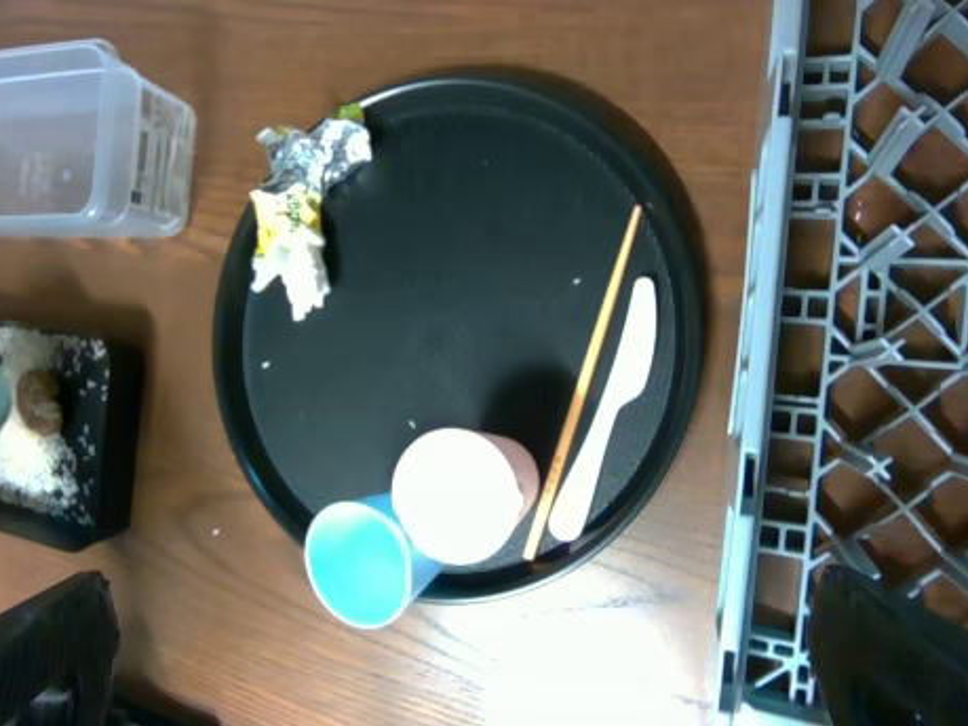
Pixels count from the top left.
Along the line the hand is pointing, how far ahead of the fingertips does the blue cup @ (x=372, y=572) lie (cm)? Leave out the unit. 26.4
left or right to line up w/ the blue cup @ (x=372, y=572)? left
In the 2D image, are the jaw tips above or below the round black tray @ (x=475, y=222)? below
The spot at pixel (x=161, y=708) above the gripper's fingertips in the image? no
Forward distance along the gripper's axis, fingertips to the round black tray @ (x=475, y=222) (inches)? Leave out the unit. 16.0
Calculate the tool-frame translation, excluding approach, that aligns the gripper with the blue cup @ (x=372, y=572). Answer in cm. 5.8 left and 21.6 down
